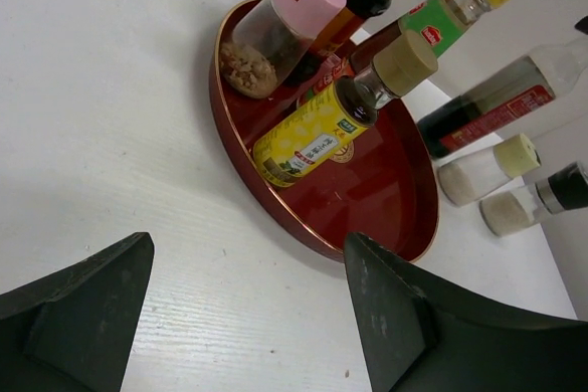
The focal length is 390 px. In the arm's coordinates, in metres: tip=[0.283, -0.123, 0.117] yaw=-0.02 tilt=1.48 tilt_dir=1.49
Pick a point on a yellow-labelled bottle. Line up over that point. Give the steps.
Yellow-labelled bottle: pixel (343, 111)
Where the gripper would land: (138, 308)
Gap right in the image: about 0.066 m
Gap up in the image: about 0.107 m
Image right, in the arm's axes = (cos(yaw), sin(yaw)) = (cos(-0.02), sin(-0.02)) = (1.000, -0.020)
Image up, in the arm's axes = (-sin(yaw), cos(yaw)) = (0.020, 1.000)
Move = gap right * image right + gap up * image up = 0.066 * (1.000, -0.020) + 0.107 * (0.020, 1.000) = (0.068, 0.106) m
Target = tip + move = (0.283, -0.123) + (0.068, 0.106) = (0.351, -0.017) m
Length of the move = sqrt(0.068^2 + 0.106^2) = 0.126 m
Already lined up (within 0.02 m)? 0.126 >= 0.02, so no
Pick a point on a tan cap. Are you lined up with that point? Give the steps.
Tan cap: pixel (408, 61)
Where the gripper would land: (138, 308)
Gap right in the image: about 0.069 m
Gap up in the image: about 0.108 m
Image right, in the arm's axes = (cos(yaw), sin(yaw)) = (cos(-0.02), sin(-0.02)) = (1.000, -0.020)
Image up, in the arm's axes = (-sin(yaw), cos(yaw)) = (0.020, 1.000)
Move = gap right * image right + gap up * image up = 0.069 * (1.000, -0.020) + 0.108 * (0.020, 1.000) = (0.071, 0.107) m
Target = tip + move = (0.283, -0.123) + (0.071, 0.107) = (0.354, -0.016) m
Length of the move = sqrt(0.071^2 + 0.107^2) = 0.128 m
Lined up (within 0.02 m)? 0.128 >= 0.02, so no
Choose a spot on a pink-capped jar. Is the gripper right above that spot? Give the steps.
Pink-capped jar: pixel (269, 41)
Where the gripper would land: (138, 308)
Gap right in the image: about 0.044 m
Gap up in the image: about 0.204 m
Image right, in the arm's axes = (cos(yaw), sin(yaw)) = (cos(-0.02), sin(-0.02)) = (1.000, -0.020)
Image up, in the arm's axes = (-sin(yaw), cos(yaw)) = (0.020, 1.000)
Move = gap right * image right + gap up * image up = 0.044 * (1.000, -0.020) + 0.204 * (0.020, 1.000) = (0.048, 0.203) m
Target = tip + move = (0.283, -0.123) + (0.048, 0.203) = (0.331, 0.080) m
Length of the move = sqrt(0.048^2 + 0.203^2) = 0.209 m
Lined up (within 0.02 m)? 0.209 >= 0.02, so no
